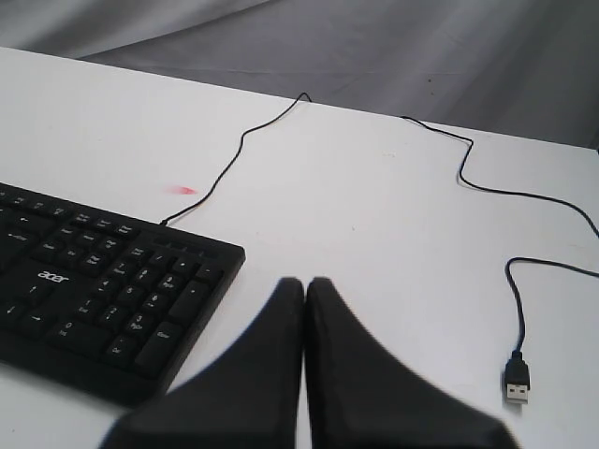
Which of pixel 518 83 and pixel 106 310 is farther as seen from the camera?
pixel 518 83

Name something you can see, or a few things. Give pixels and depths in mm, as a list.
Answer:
- USB plug (517, 382): 310 mm

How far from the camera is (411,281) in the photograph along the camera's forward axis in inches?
15.56

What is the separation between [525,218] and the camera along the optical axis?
49.5 centimetres

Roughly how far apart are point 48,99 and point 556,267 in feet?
2.08

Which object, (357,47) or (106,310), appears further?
(357,47)

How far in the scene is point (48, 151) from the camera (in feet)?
1.67

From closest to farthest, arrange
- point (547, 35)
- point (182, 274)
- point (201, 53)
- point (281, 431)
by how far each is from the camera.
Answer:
point (281, 431)
point (182, 274)
point (547, 35)
point (201, 53)

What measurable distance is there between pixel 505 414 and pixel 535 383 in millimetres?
39

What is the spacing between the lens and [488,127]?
4.000 feet

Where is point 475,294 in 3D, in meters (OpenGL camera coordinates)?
(0.149, -0.075, -0.391)

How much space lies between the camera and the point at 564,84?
3.679 feet

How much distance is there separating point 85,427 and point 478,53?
3.734 ft

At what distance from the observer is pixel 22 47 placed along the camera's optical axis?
1.31 metres

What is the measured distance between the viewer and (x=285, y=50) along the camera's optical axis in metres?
1.20

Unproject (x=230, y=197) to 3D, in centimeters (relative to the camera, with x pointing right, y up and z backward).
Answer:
(-7.0, 0.8, -47.1)

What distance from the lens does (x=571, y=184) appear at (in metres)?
0.57

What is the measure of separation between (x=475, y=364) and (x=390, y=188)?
23.1cm
